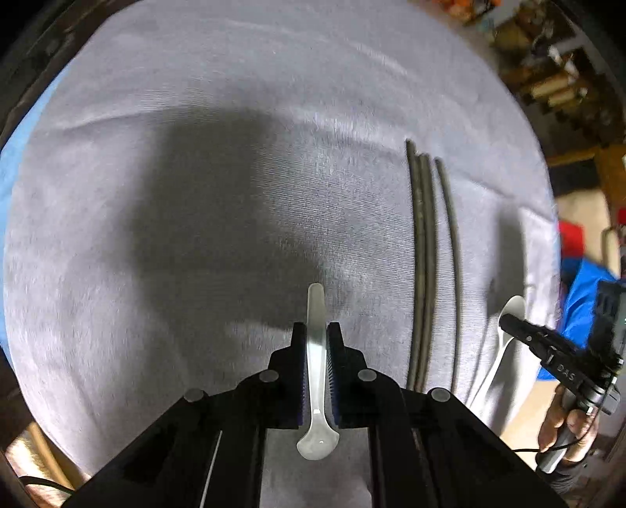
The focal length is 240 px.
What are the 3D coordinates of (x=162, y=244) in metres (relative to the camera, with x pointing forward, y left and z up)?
(0.121, 0.088, 0.014)

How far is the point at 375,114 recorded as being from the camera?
16.4 cm

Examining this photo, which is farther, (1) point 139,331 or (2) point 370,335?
(2) point 370,335

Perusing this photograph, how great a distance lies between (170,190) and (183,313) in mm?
74

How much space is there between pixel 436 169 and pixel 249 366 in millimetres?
220

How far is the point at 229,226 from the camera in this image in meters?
0.133

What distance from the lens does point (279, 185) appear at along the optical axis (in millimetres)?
142

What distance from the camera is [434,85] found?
0.192 metres

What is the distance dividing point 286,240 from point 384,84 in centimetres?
17.8

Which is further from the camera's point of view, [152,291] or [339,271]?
[339,271]

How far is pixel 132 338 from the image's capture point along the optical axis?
0.114m

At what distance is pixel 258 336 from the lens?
0.140m

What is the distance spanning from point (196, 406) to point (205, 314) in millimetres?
74

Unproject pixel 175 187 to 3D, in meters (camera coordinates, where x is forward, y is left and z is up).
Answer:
(0.122, 0.083, 0.049)

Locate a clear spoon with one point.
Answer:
(316, 375)

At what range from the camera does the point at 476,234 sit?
0.201m

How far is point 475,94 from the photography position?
22.3 centimetres

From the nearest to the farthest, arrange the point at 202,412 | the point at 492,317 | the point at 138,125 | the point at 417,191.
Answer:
the point at 202,412, the point at 138,125, the point at 417,191, the point at 492,317
